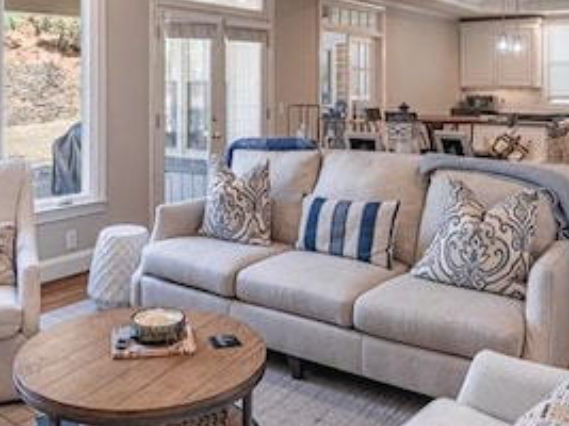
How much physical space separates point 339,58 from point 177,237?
16.5ft

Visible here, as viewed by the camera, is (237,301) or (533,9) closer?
(237,301)

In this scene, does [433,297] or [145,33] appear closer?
[433,297]

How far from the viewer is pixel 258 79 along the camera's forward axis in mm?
6557

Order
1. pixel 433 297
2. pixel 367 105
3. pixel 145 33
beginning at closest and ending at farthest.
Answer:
1. pixel 433 297
2. pixel 145 33
3. pixel 367 105

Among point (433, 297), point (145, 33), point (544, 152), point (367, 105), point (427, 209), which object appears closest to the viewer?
point (433, 297)

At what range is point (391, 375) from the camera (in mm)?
2885

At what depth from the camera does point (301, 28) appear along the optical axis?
7153 mm

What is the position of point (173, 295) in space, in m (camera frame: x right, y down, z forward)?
(-0.59, 0.42, 3.54)

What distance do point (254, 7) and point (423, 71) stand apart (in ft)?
14.8

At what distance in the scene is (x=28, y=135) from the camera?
449 centimetres

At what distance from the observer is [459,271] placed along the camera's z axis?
298 cm

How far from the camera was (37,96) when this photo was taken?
4516 mm

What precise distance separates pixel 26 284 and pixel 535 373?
202cm

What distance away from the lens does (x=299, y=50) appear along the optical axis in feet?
23.4

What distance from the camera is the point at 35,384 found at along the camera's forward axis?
2033mm

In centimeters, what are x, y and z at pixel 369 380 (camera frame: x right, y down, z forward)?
(38, 74, 318)

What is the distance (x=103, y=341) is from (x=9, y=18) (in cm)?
284

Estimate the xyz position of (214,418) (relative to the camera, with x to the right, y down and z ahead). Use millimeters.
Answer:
(-239, 662, 2267)

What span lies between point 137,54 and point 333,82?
3544mm

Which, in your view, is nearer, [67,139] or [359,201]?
[359,201]

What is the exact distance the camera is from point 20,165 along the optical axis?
3.40m

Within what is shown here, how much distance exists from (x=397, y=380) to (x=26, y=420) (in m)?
1.52
